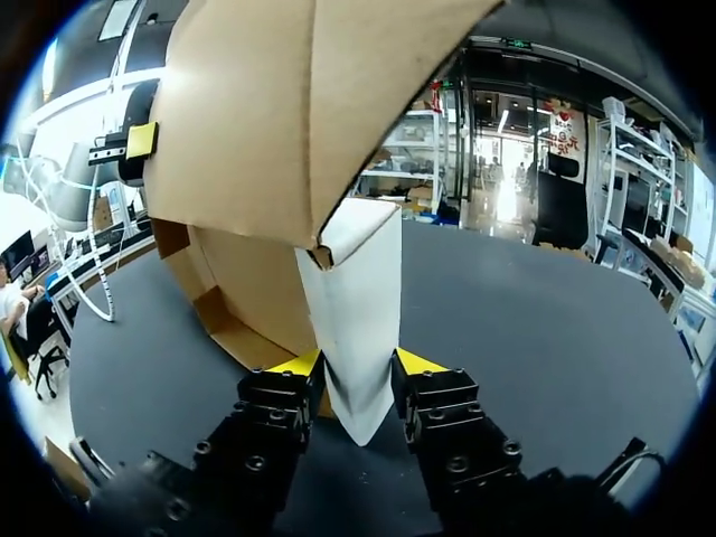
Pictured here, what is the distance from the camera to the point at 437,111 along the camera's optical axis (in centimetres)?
194.0

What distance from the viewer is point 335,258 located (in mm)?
61

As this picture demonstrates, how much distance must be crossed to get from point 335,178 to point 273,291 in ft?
0.42

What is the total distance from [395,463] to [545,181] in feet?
5.95

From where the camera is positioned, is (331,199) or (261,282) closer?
(331,199)

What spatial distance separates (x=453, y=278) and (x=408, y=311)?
0.10 meters

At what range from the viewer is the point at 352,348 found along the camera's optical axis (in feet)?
0.26

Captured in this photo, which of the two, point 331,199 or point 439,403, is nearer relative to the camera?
point 331,199

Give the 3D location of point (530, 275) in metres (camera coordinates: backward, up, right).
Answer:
(-0.291, -0.011, 0.260)

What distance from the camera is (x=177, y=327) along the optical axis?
21.2cm

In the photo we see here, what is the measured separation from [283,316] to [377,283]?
0.368 ft

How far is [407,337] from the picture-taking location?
8.10 inches

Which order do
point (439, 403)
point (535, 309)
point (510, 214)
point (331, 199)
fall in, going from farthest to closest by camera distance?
point (510, 214) > point (535, 309) > point (439, 403) > point (331, 199)

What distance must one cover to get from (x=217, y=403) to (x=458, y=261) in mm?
351

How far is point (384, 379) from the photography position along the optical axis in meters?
0.11

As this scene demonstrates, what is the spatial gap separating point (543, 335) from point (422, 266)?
19.1 centimetres

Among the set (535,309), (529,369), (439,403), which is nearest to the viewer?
(439,403)

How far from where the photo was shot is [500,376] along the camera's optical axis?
15.2 centimetres

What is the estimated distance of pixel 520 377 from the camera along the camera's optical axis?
0.479 ft

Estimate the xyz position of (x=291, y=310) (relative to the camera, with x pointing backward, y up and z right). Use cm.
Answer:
(-15.9, -2.9, -4.8)

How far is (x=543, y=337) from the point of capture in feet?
0.59

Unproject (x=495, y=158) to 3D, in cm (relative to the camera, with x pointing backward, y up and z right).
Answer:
(-309.0, 180.0, 219.7)

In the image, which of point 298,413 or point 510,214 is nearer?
point 298,413
